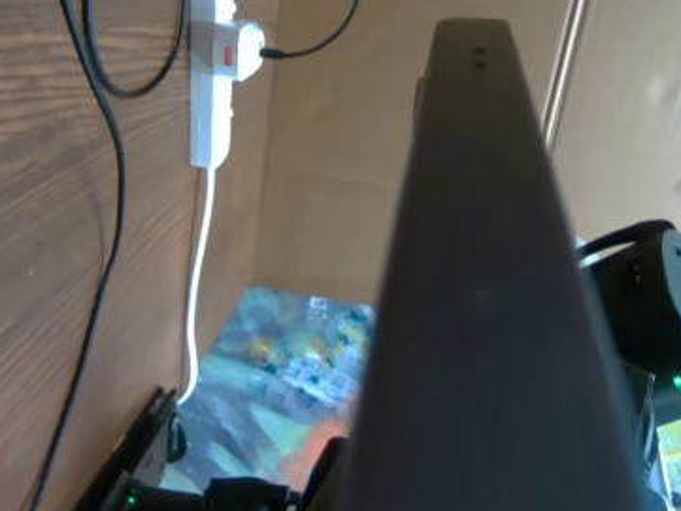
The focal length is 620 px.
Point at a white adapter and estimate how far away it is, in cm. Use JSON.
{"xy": [223, 38], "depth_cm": 55.6}
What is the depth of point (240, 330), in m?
1.089
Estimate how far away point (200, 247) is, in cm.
67.6
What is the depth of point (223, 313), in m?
0.881
